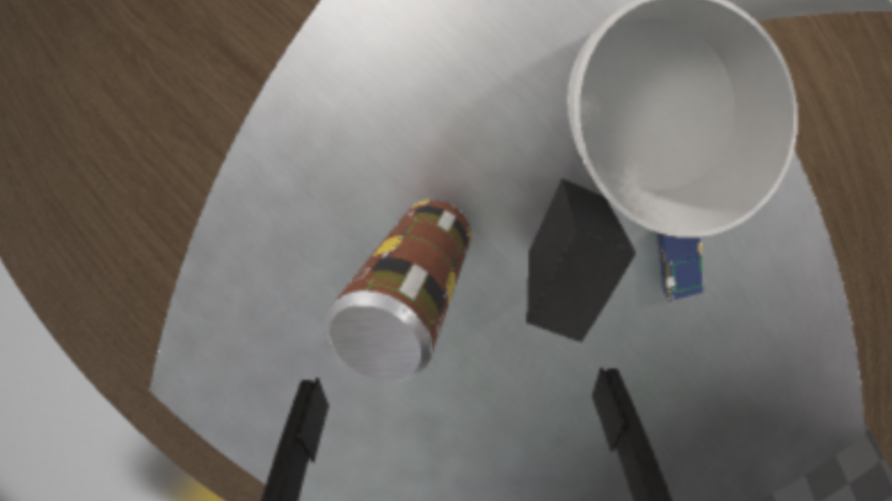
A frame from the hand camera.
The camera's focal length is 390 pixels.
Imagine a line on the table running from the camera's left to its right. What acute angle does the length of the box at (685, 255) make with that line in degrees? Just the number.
69
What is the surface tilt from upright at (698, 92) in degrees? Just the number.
90
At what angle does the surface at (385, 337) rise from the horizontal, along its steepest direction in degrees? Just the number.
0
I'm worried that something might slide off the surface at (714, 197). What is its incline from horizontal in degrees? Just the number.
87
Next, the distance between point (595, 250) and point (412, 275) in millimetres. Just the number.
89
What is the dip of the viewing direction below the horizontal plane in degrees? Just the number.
62
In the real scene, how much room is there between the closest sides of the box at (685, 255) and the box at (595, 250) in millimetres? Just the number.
45
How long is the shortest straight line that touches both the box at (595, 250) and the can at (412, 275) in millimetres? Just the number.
43
